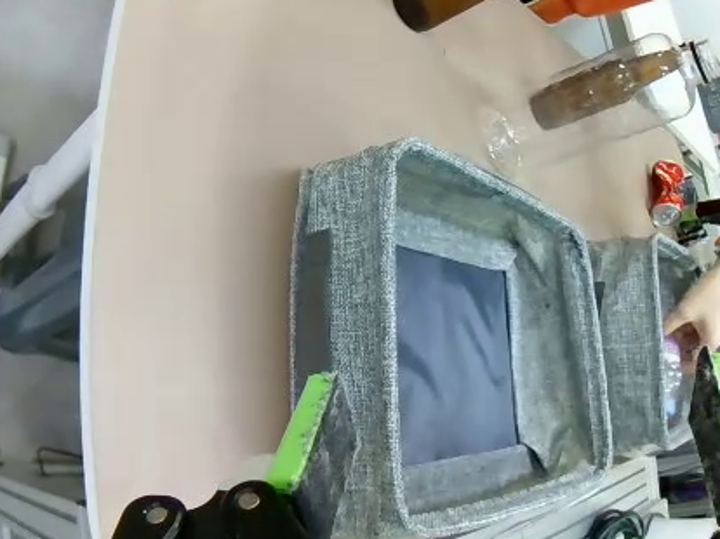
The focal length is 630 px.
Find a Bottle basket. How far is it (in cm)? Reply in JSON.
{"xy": [355, 305], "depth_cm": 33.5}
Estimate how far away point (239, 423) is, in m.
0.323
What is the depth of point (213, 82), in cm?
37.3
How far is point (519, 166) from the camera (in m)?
0.651
